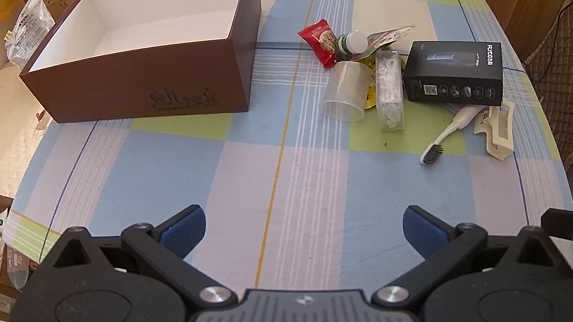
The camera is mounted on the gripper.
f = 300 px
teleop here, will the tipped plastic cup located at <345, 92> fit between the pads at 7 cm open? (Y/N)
Y

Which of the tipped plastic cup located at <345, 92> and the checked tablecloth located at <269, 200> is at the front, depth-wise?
checked tablecloth

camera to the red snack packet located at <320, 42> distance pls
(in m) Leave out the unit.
0.406

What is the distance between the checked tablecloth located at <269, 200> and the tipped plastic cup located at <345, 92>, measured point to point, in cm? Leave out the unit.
15.4

